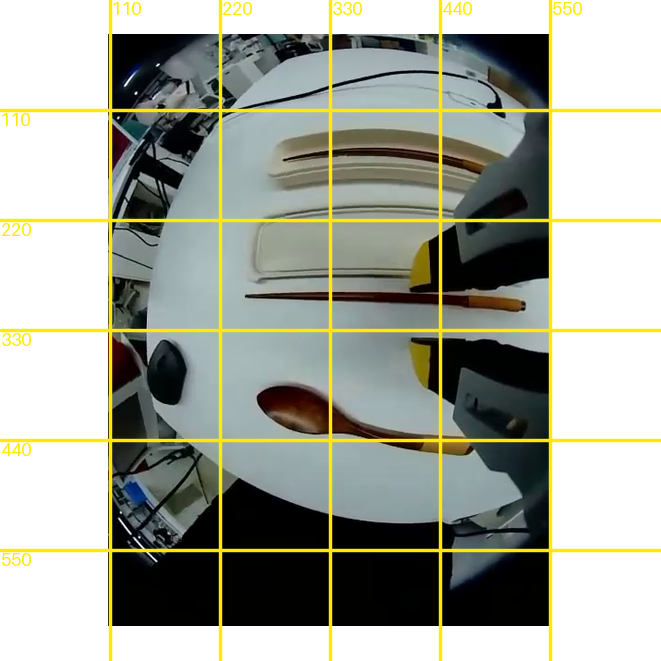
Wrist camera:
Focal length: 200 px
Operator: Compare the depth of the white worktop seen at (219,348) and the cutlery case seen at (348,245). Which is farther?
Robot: The white worktop.
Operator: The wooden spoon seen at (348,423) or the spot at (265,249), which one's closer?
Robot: The wooden spoon seen at (348,423).
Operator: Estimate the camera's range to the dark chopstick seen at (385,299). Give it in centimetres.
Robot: About 12.8 cm.
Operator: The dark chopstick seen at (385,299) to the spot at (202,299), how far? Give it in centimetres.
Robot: About 17.7 cm.
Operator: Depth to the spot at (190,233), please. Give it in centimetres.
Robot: About 18.8 cm.
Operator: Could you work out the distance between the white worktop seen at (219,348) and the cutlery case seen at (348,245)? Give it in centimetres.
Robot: About 14.9 cm.
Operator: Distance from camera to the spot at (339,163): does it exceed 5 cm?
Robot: Yes.
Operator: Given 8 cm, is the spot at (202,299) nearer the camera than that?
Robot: No.
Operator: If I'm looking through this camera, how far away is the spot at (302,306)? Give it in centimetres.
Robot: About 14.5 cm.
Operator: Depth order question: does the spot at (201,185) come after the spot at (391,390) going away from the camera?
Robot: Yes.
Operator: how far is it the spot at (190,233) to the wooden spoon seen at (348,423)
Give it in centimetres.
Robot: About 27.1 cm.
